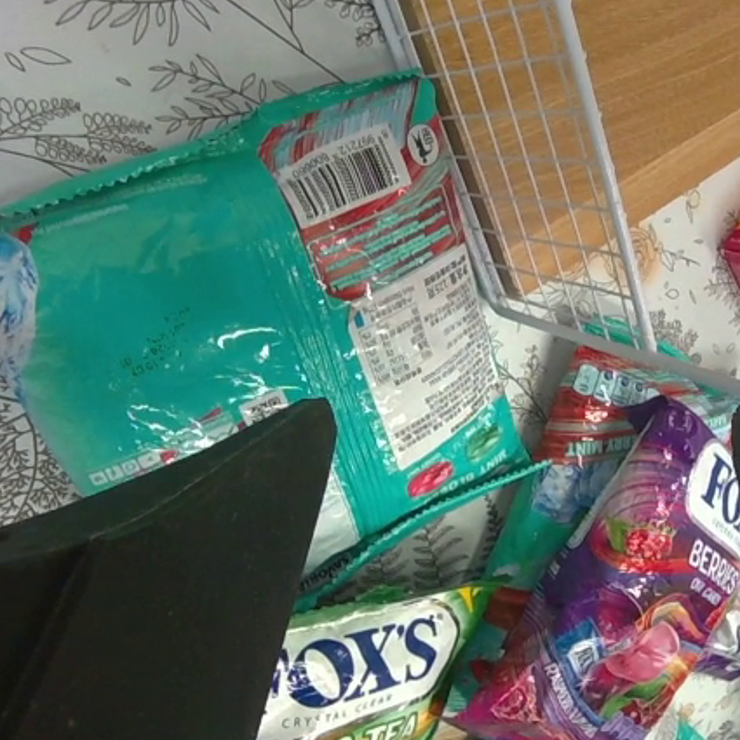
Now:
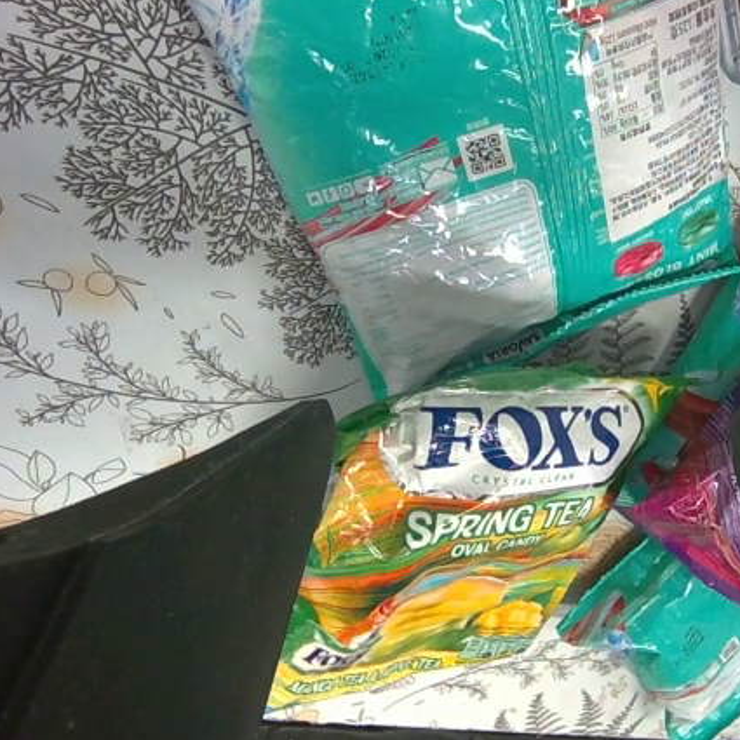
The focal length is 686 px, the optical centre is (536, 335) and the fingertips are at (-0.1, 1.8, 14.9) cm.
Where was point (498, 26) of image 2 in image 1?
[267, 312]
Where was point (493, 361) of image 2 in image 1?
[304, 591]
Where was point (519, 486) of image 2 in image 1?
[333, 721]
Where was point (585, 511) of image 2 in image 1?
[410, 728]
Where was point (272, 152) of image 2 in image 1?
[53, 440]
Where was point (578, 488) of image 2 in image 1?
[397, 708]
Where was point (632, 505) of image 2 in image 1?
[458, 713]
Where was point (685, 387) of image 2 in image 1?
[496, 584]
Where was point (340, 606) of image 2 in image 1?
out of view
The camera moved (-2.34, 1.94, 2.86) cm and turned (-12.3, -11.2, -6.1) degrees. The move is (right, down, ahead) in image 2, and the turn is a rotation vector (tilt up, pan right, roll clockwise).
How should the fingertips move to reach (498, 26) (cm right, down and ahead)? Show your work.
In image 1: (267, 312)
Lens distortion: small
With the camera's turn undone = (267, 312) rotated by (12.3, 11.2, 6.1) degrees = (418, 145)
Disparity in y = 145 - 26 = 119 px
Pixels from centre = 145 - 335 = -190 px
Depth = (focal length * move down - pixels from centre * move ahead) / disparity = (686 * 1.94 - (-190) * 2.86) / 119 = (1330.84 - (-543.4)) / 119 = 1874.24 / 119 = 15.7 cm
Right of the camera = (x - centre x) * depth / focal length = (498 - 536) * 15.7 / 686 = -0.9 cm
Down from the camera = (y - centre y) * depth / focal length = (26 - 335) * 15.7 / 686 = -7.1 cm
Offset = (right, down, depth) - fingertips = (-0.9, -7.1, 15.7) - (-0.1, 1.8, 14.9) = (-0.8, -8.9, 0.8) cm
If I closed now, would that point be between the fingertips? no
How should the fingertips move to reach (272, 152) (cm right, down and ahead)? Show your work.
In image 1: (53, 440)
Lens distortion: small
With the camera's turn undone = (53, 440) rotated by (12.3, 11.2, 6.1) degrees = (232, 249)
Disparity in y = 249 - 152 = 97 px
Pixels from centre = 249 - 335 = -86 px
Depth = (focal length * move down - pixels from centre * move ahead) / disparity = (686 * 1.94 - (-86) * 2.86) / 97 = (1330.84 - (-245.96)) / 97 = 1576.8 / 97 = 16.3 cm
Right of the camera = (x - centre x) * depth / focal length = (272 - 536) * 16.3 / 686 = -6.3 cm
Down from the camera = (y - centre y) * depth / focal length = (152 - 335) * 16.3 / 686 = -4.3 cm
Offset = (right, down, depth) - fingertips = (-6.3, -4.3, 16.3) - (-0.1, 1.8, 14.9) = (-6.2, -6.1, 1.4) cm
If I closed now, would that point be between the fingertips? no
